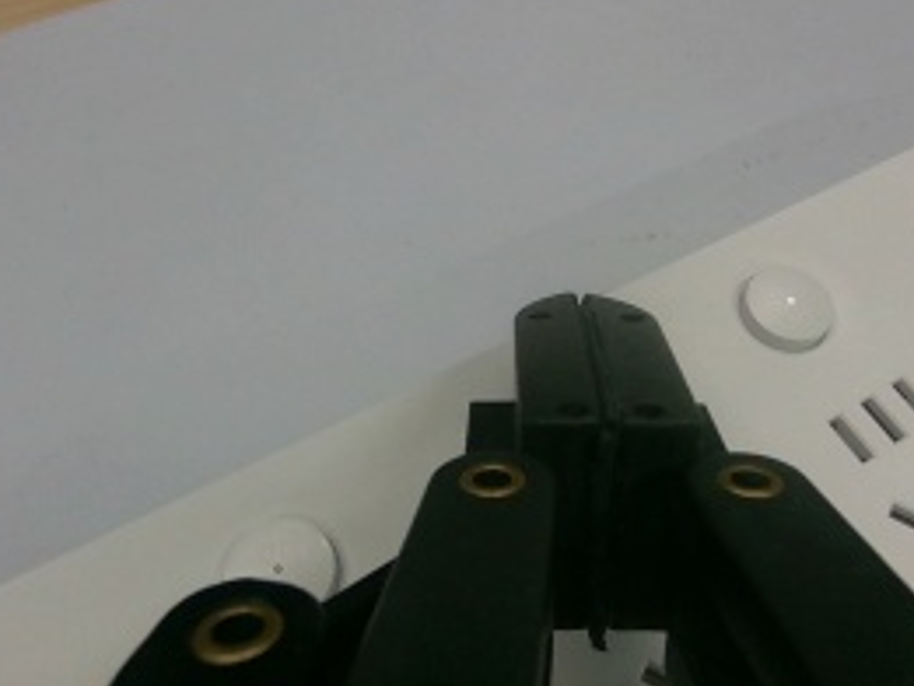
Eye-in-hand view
In an upside-down mirrored copy of this picture, flipped only top to bottom, which half holds the round white button @ column 786, row 299: left or right? -> right
Which vertical edge of the frame is not the closest one to the round white button @ column 786, row 299, left or right? -> left
